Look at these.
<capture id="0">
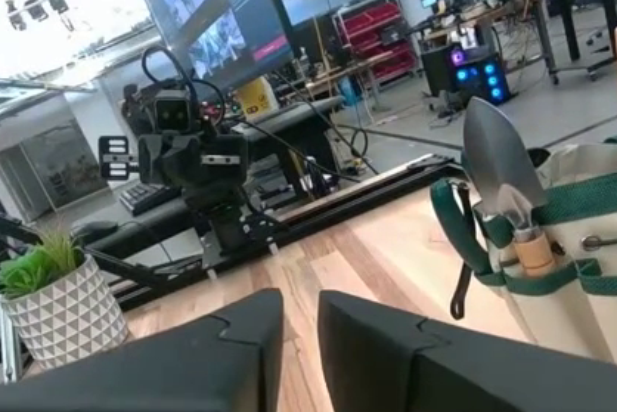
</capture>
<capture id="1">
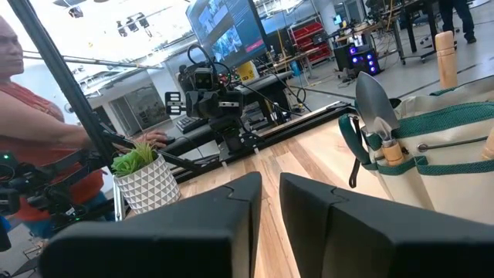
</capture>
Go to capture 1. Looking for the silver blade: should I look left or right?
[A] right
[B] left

[A]

